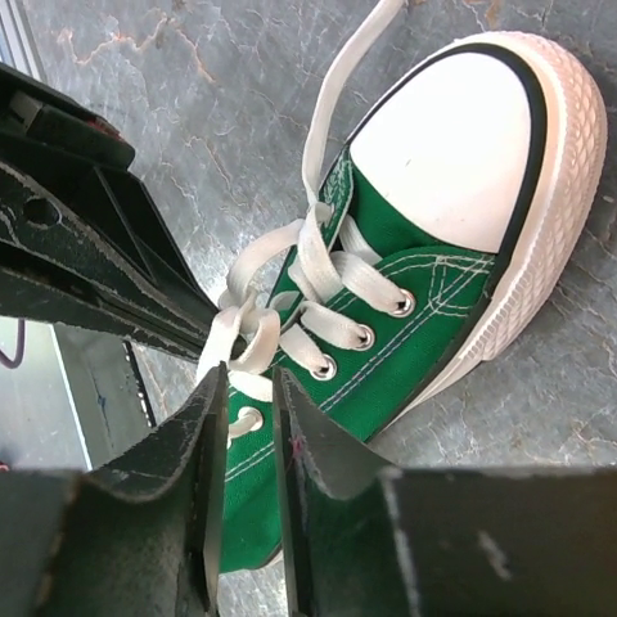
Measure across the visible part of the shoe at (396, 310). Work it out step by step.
Real size ≈ 8.8 cm
Endpoints: (254, 240), (492, 358)
Size in pixels = sqrt((492 - 254)^2 + (358 - 240)^2) = 266 px
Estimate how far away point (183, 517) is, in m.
0.054
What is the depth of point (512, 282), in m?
0.146
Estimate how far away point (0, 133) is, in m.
0.133
